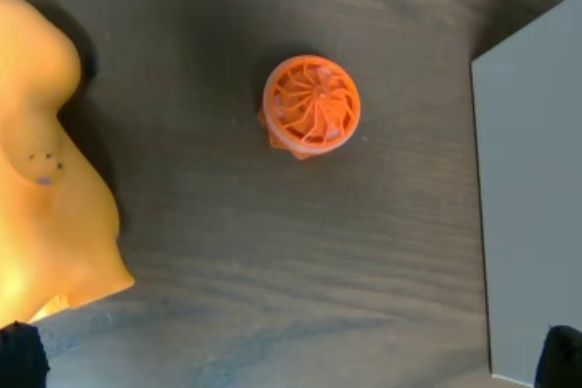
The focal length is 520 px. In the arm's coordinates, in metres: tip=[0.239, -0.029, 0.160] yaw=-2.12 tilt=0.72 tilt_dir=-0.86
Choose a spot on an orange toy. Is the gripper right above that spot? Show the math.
Orange toy: pixel (309, 113)
Spot straight below the gripper: (191, 312)
Offset right in the image ≈ 0.051 m
Offset up in the image ≈ 0.098 m
Image right, in the arm's axes = (cos(yaw), sin(yaw)) = (cos(-2.12), sin(-2.12)) = (-0.522, -0.853)
Image up, in the arm's axes = (-sin(yaw), cos(yaw)) = (0.853, -0.522)
Move = offset right · image right + offset up · image up = 0.051 · (-0.522, -0.853) + 0.098 · (0.853, -0.522) = (0.057, -0.095) m
New position = tip + move = (0.239, -0.029) + (0.057, -0.095) = (0.296, -0.124) m
Distance to move = √(0.057² + (-0.095)²) = 0.111 m
Lined up (within 0.02 m)? 0.111 ≥ 0.02, so no
